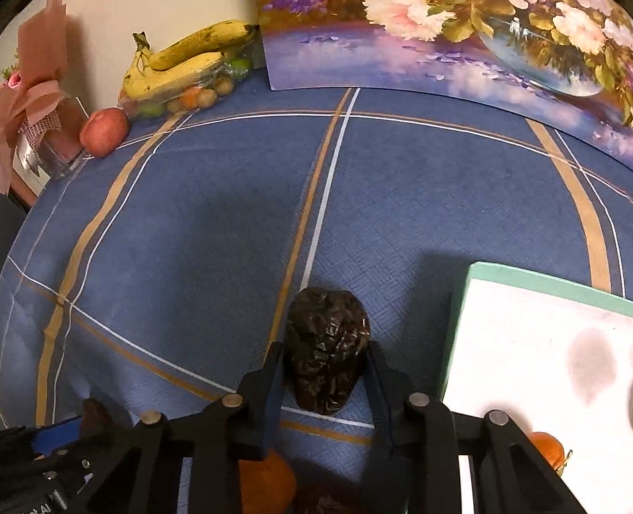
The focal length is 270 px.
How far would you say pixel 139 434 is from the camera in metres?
0.052

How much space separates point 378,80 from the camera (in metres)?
0.231

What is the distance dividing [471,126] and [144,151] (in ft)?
1.111

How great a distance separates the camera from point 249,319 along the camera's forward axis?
135mm

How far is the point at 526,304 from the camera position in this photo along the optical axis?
0.364 ft

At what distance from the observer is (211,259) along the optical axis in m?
0.157

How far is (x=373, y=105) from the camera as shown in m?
0.217

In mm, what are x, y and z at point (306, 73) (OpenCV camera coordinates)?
(-12, -198, 243)

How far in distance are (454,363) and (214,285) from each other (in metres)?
0.134

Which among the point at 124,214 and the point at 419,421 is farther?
the point at 124,214

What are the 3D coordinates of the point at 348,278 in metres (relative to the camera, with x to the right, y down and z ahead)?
(0.016, 0.011, 0.137)

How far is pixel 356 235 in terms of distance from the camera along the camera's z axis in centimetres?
14.9

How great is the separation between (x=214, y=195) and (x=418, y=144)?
155mm

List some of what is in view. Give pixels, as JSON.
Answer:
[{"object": "floral painting", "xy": [478, 34]}, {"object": "pink wrapped bouquet", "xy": [26, 105]}]

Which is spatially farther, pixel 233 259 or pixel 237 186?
pixel 237 186

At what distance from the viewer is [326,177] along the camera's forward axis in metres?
0.174

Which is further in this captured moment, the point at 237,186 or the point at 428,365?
the point at 237,186

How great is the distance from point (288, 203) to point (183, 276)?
0.265ft
